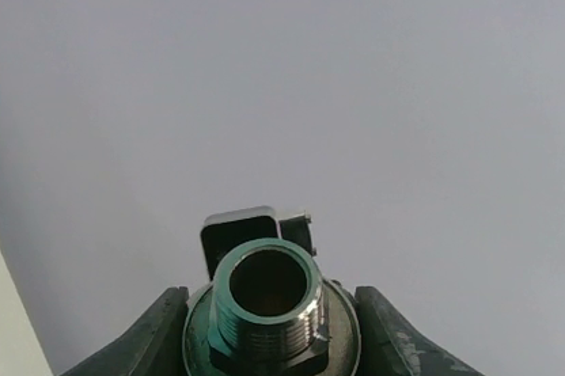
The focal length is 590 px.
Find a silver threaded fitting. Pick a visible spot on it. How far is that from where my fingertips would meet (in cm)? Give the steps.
Where the fingertips would meet: pixel (274, 300), depth ≈ 14.9 cm
Silver threaded fitting: pixel (250, 292), depth ≈ 11.9 cm
Ahead = object depth - fingertip depth = 11.9 - 14.9 = -3.0 cm
Right of the fingertips ≈ -0.4 cm
Down from the fingertips ≈ -0.5 cm
Distance = √(ahead² + right² + down²) = √((-3.0)² + (-0.4)² + (-0.5)²) = 3.1 cm
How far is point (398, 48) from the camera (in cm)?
69.4
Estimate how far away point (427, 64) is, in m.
0.697
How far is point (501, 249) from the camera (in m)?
0.726
